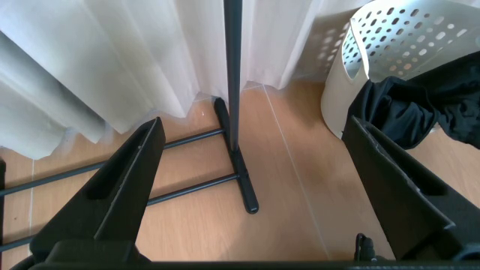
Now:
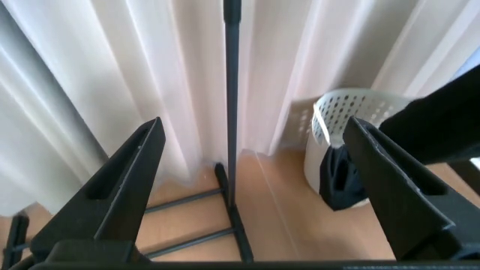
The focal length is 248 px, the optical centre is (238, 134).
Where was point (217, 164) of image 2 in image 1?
[217, 99]
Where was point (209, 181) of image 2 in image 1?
[208, 119]
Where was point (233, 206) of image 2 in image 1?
[236, 150]
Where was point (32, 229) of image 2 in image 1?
[10, 174]
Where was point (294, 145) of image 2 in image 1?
[310, 76]
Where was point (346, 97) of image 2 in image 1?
[390, 10]
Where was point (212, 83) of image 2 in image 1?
out of view
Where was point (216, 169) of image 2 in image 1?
[215, 105]
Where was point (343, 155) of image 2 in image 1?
[386, 93]
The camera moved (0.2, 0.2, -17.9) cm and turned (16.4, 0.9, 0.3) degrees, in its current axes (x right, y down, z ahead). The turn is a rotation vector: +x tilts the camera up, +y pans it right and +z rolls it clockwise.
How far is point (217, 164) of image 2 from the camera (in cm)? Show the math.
Match in image 1: (217, 99)
Lens distortion: small
Without the rotation = (217, 99) rotated by (-16.4, -0.9, -0.3) degrees = (213, 171)
Parallax in y = 171 - 164 = 7 px, too small to triangulate
Estimated depth ~ 104.7 cm
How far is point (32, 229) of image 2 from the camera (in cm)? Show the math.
Match in image 1: (10, 174)
Lens distortion: small
Without the rotation = (10, 174) rotated by (-16.4, -0.9, -0.3) degrees = (-19, 255)
Parallax in x = -19 - 32 = -51 px
Pixels from centre = -19 - 238 = -257 px
Depth = (focal length * move right - pixels from centre * move ahead) / parallax = (248 * 0.2 - (-257) * (-17.9)) / (-51) = (49.6 - 4600.3) / (-51) = -4550.7 / (-51) = 89.2 cm
